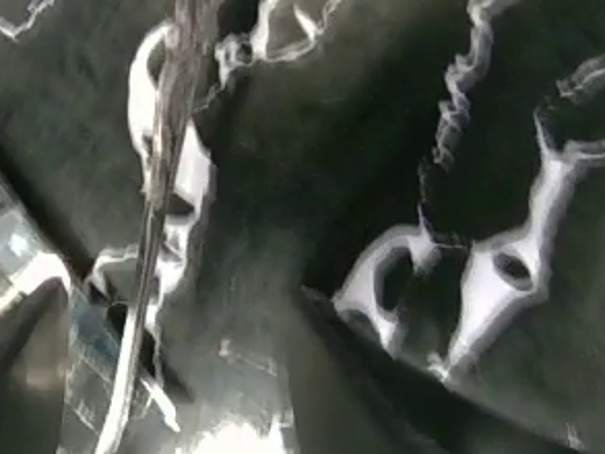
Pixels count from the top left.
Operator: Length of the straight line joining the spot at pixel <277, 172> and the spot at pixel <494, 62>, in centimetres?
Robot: ~4.0 cm
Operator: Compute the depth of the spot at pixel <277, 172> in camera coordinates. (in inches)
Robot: ~5.7 in
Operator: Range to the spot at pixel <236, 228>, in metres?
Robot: ~0.151 m
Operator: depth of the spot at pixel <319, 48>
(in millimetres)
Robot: ~134 mm
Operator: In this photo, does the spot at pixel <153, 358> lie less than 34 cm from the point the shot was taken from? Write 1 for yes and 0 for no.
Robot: 1
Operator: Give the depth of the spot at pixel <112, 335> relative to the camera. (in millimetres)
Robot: ~169 mm
